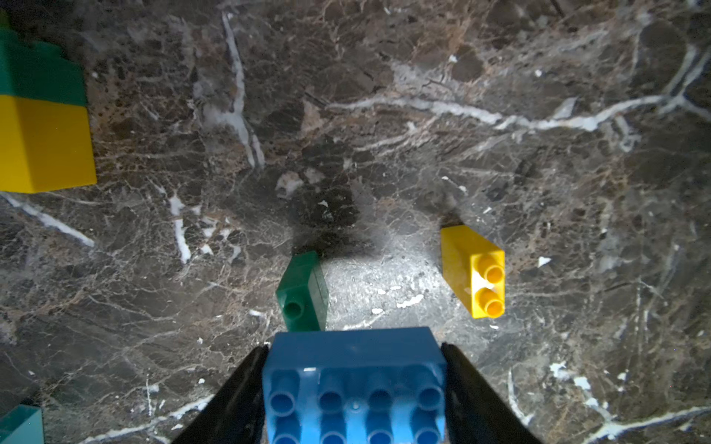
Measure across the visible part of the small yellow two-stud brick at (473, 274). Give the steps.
Real size ≈ 4.3 cm
Opposite edges: (472, 230), (474, 318)
Apparent size = √((474 − 472)² + (318 − 230)²) = 88 px
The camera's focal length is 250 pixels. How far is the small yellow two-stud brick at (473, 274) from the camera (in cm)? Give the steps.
Depth = focal length × real size ÷ apparent size = 250 × 4.3 ÷ 88 = 12.2 cm
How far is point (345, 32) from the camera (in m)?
0.13
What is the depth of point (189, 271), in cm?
15.5
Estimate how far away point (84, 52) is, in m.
0.13
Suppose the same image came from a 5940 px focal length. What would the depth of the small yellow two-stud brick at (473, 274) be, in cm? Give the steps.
Depth = focal length × real size ÷ apparent size = 5940 × 4.3 ÷ 88 = 290.2 cm
